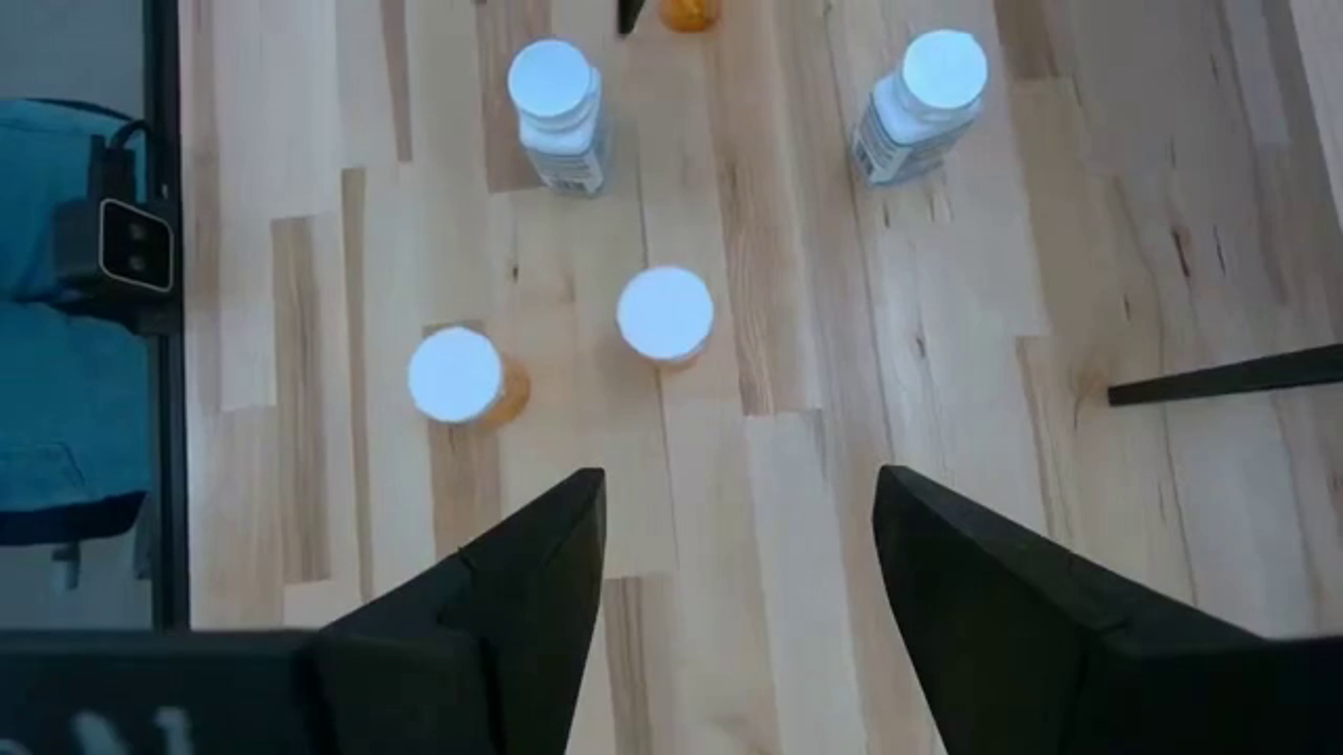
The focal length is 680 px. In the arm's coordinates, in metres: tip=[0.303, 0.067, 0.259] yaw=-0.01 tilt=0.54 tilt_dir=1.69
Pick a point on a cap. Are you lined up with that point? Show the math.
Cap: pixel (454, 370)
Going straight down, the gripper lands at: (735, 505)
Offset right in the picture ≈ -0.132 m
Offset up in the picture ≈ 0.061 m
Picture right, in the arm's axes = (cos(yaw), sin(yaw)) = (cos(-0.01), sin(-0.01)) = (1.000, -0.010)
Picture up, in the arm's axes = (-sin(yaw), cos(yaw)) = (0.010, 1.000)
Move = offset right × picture right + offset up × picture up = -0.132 × (1.000, -0.010) + 0.061 × (0.010, 1.000) = (-0.131, 0.062) m
New position = tip + move = (0.303, 0.067) + (-0.131, 0.062) = (0.172, 0.129) m
Length of the move = √((-0.131)² + 0.062²) = 0.145 m
Lined up (within 0.02 m)? 0.145 ≥ 0.02, so no
